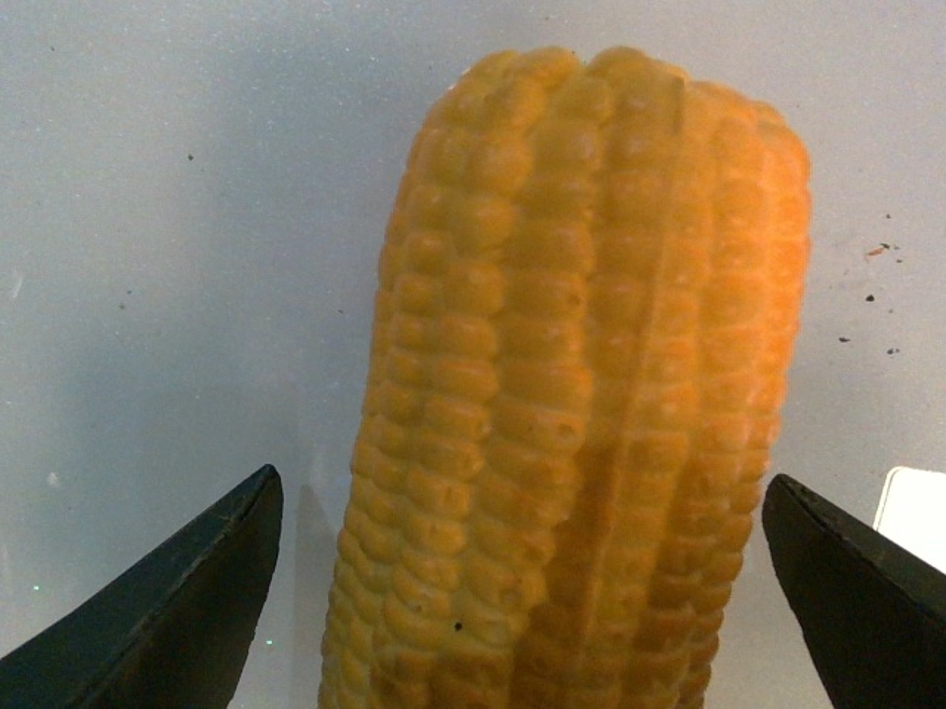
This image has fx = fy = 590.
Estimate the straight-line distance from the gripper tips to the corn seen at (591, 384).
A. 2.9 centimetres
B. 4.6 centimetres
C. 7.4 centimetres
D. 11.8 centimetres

B

